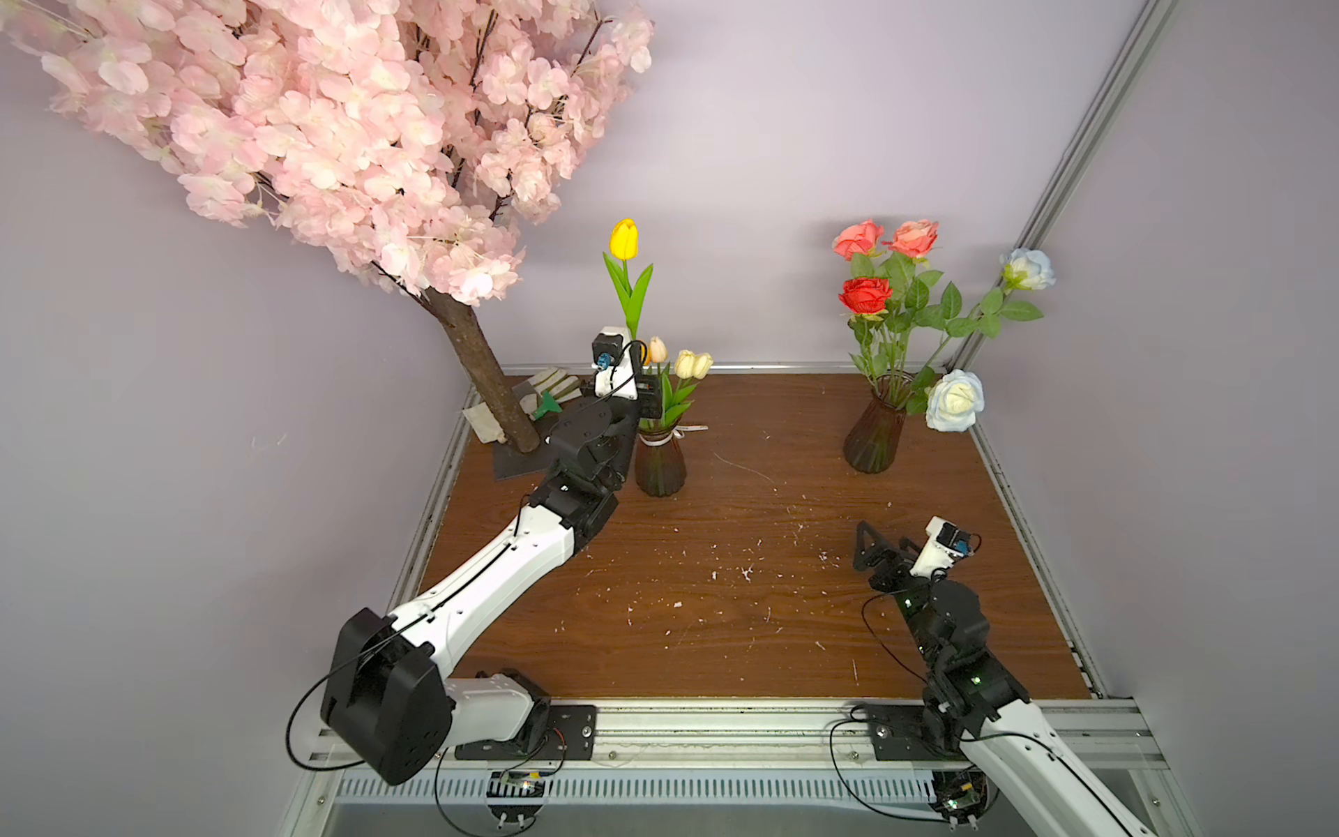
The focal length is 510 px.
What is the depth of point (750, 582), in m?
0.90
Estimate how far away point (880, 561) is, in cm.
74.1
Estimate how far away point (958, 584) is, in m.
0.64
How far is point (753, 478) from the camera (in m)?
1.04
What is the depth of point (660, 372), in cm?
88.4
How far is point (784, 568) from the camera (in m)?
0.92
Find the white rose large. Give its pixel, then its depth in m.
(951, 405), 0.706 m
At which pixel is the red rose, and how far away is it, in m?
(865, 298), 0.792 m
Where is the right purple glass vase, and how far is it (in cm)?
(873, 439), 97.5 cm
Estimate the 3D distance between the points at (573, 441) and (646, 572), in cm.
46.2
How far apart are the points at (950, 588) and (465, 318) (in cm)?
79.6
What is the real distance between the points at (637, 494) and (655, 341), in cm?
32.7
